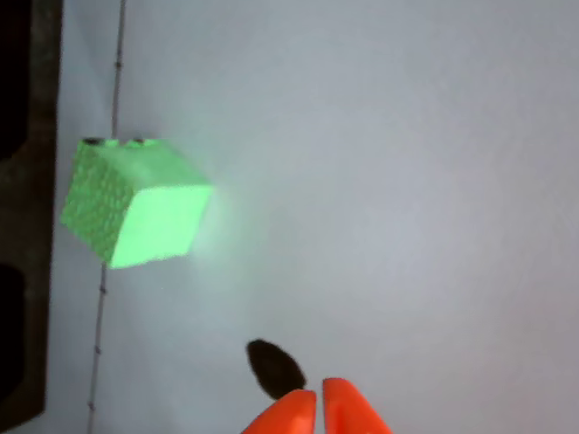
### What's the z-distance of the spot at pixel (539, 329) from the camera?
That's 3.4 inches.

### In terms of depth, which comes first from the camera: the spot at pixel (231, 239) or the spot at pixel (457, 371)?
The spot at pixel (457, 371) is closer to the camera.

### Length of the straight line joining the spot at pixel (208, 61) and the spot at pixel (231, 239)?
Approximately 2.3 inches.

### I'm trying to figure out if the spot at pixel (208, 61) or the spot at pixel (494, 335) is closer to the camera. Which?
It looks like the spot at pixel (494, 335) is nearer.

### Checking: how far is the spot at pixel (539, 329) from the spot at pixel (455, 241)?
Roughly 1.0 inches in a straight line.

